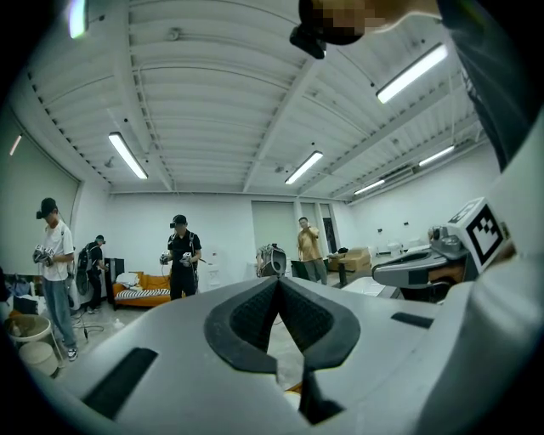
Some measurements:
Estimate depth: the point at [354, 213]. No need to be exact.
It's about 519 cm away.
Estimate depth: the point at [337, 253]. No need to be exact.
It's about 397 cm away.
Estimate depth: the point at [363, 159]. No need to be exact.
It's about 271 cm away.
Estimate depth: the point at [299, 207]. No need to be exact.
It's about 425 cm away.
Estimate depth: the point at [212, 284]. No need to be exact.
It's about 237 cm away.
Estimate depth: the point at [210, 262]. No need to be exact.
It's about 254 cm away.
